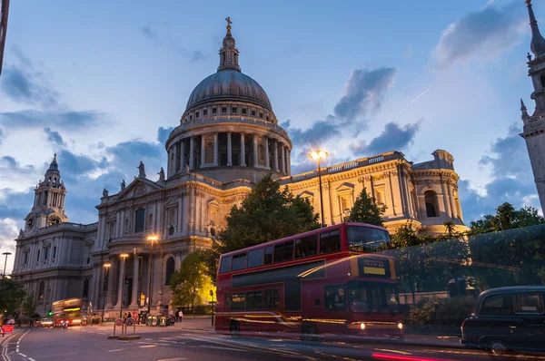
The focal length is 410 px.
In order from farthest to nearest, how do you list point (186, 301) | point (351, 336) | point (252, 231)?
point (186, 301) > point (252, 231) > point (351, 336)

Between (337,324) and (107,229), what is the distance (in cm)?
5625

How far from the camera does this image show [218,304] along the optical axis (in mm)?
23078

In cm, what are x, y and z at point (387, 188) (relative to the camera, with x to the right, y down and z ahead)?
(1378, 93, 4922)

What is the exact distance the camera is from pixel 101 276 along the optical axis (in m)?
61.0

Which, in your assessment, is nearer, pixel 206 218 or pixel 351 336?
pixel 351 336

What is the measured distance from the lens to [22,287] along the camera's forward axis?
7306 centimetres

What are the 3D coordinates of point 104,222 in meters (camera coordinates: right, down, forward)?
(-26.25, 6.62, 64.31)

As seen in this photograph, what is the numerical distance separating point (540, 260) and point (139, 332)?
25.1m

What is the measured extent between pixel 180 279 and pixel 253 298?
2745cm

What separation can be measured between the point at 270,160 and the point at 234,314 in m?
56.0

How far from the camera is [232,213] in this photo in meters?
34.9

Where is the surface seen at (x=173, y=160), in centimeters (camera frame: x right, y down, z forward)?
(-1865, -366, 7700)

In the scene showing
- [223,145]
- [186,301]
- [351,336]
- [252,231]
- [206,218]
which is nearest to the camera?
[351,336]

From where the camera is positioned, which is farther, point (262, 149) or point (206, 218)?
point (262, 149)

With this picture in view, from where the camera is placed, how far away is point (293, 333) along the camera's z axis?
17281 mm

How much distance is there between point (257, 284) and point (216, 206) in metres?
39.8

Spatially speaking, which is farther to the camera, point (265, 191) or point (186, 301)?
point (186, 301)

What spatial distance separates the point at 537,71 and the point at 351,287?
48.1 metres

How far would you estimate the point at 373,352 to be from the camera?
12.0 meters

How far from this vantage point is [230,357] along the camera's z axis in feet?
40.3

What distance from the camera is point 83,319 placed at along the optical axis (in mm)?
49406

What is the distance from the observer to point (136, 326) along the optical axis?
122 ft
